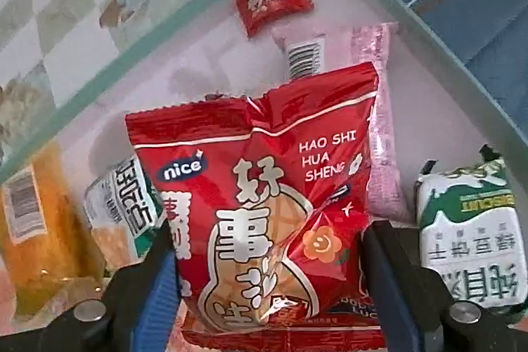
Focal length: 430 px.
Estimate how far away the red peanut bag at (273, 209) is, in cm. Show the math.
Actual size ~ 6.1 cm
Edges: (249, 97), (298, 323)
Apparent size = sqrt((298 - 249)**2 + (323 - 97)**2) = 231 px
Depth = focal length * actual size / apparent size = 430 * 6.1 / 231 = 11.4 cm
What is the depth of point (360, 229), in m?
0.108
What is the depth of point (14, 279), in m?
0.208
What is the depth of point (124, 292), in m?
0.081
